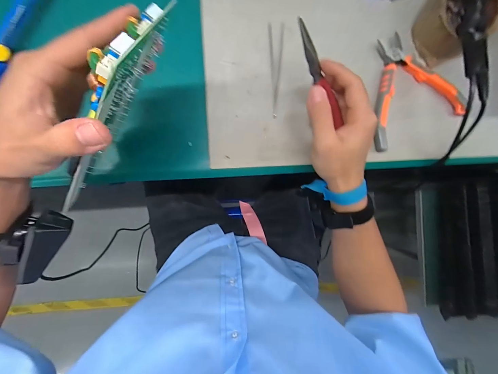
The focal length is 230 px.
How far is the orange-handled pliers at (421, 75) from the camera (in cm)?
31.2
